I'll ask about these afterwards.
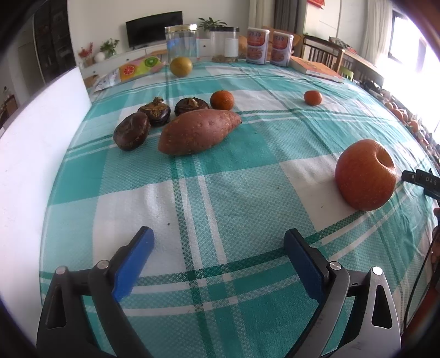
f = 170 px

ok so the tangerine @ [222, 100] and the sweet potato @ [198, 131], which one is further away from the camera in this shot tangerine
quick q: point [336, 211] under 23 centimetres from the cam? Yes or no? Yes.
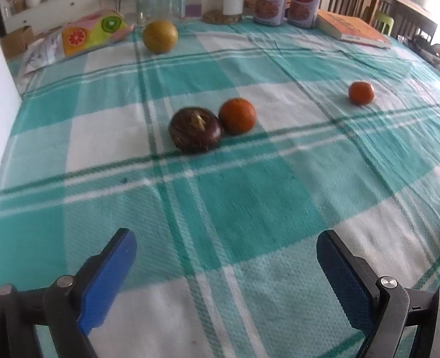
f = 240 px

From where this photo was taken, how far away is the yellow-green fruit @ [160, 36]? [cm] 26.6
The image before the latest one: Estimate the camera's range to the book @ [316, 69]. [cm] 39.5
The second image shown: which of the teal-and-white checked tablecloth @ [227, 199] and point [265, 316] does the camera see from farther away teal-and-white checked tablecloth @ [227, 199]
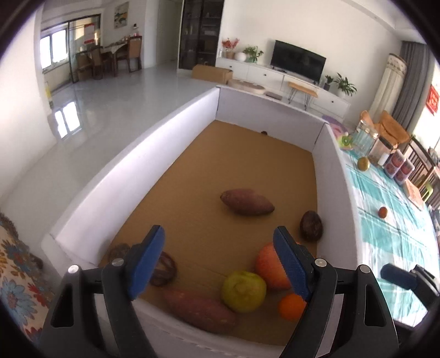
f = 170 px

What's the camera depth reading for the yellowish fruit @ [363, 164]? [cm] 39.0
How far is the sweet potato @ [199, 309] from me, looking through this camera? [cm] 13.1
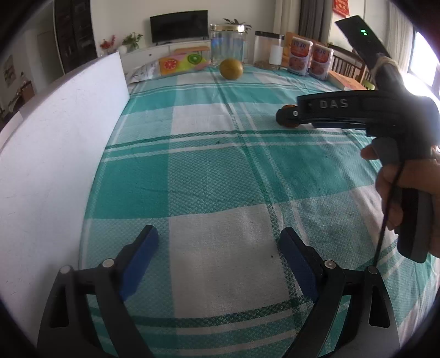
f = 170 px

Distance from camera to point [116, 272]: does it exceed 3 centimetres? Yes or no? Yes.
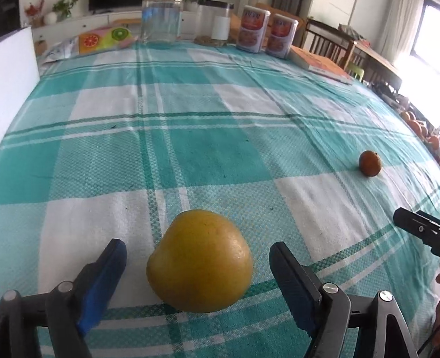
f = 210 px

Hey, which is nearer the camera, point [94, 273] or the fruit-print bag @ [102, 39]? point [94, 273]
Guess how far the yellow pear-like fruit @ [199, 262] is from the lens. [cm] 8.0
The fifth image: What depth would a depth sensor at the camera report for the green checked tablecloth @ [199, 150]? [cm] 17.8
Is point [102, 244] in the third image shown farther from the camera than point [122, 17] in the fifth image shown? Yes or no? No.
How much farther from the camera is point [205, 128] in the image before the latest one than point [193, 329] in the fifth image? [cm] 10.0
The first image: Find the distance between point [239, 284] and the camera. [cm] 9.4
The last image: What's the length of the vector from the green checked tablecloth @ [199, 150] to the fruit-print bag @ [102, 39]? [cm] 34.8
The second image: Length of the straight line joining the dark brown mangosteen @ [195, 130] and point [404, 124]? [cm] 27.0
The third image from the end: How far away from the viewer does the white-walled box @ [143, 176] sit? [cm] 22.5
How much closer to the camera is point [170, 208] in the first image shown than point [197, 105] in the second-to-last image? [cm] 10.1
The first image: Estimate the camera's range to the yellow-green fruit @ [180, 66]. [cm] 28.7
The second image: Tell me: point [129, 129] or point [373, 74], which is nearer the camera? point [129, 129]
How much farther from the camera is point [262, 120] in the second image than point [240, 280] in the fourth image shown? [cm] 11.9
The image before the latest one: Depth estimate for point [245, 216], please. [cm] 12.4
